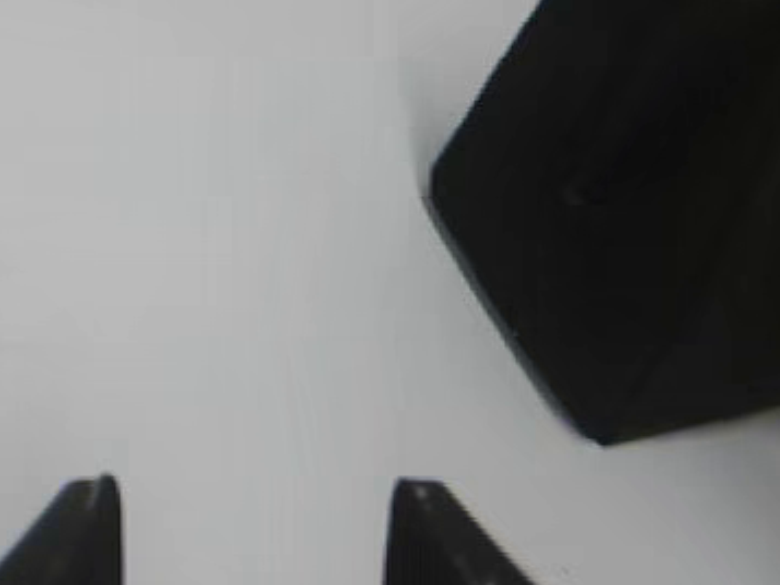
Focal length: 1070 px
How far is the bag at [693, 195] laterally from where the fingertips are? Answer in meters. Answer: right by 0.138
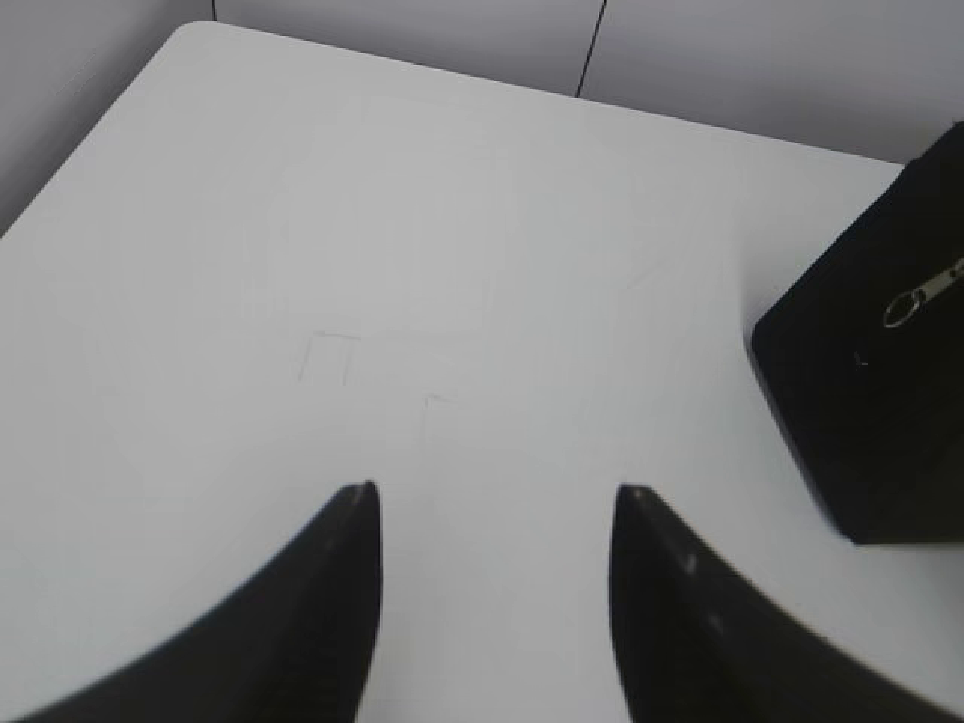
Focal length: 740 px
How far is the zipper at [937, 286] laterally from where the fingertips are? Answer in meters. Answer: right by 0.198
